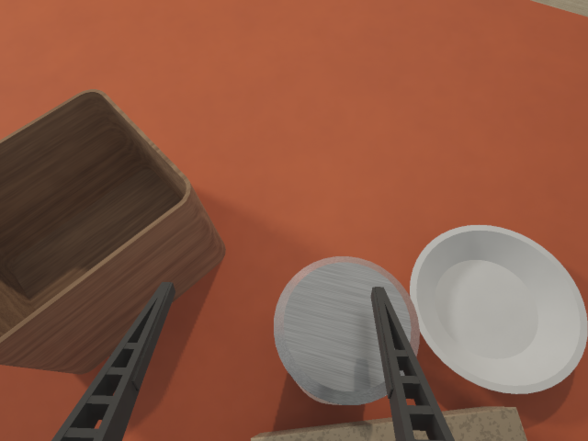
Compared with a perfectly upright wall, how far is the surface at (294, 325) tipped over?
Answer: 90°
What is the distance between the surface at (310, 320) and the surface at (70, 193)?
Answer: 0.248 m
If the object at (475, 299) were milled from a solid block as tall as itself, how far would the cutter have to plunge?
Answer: 0.016 m
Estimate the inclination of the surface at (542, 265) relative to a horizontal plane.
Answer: 44°
